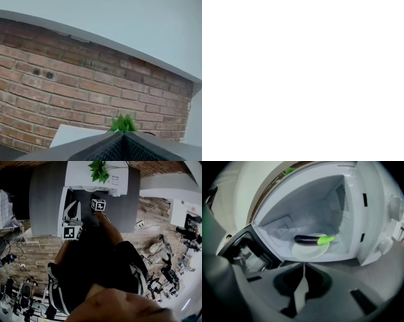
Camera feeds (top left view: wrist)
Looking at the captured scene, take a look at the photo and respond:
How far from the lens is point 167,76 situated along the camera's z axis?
0.696m

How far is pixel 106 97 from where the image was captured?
1.979ft

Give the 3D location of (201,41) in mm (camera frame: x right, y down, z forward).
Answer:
(813, -339, 637)

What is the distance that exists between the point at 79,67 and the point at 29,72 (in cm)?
26.7

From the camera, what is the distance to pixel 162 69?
2.265 feet

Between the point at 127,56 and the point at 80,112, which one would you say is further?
the point at 127,56

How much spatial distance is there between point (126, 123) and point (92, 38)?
16.35 inches

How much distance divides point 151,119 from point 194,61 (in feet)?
1.724

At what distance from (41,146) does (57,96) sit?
0.288 meters

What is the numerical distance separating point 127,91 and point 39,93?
48.0cm

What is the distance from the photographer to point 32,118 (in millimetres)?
523

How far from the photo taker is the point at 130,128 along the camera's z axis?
0.293 metres

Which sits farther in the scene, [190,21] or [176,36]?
[190,21]

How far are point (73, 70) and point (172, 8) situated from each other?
804 millimetres

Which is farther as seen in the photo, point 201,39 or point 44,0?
point 201,39

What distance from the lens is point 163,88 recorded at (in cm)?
68.1

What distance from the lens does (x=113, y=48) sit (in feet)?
1.878

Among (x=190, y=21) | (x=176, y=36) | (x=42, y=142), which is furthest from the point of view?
(x=190, y=21)

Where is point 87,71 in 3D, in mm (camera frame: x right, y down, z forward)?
(-76, -48, 593)

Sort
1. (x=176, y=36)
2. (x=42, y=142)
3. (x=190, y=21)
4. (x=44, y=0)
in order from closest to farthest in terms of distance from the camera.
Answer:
(x=44, y=0) < (x=42, y=142) < (x=176, y=36) < (x=190, y=21)

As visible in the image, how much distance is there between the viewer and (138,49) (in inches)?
20.05

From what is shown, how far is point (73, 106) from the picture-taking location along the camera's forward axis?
1.864 feet

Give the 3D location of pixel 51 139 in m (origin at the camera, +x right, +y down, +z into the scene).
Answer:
(-0.269, 0.308, 0.528)
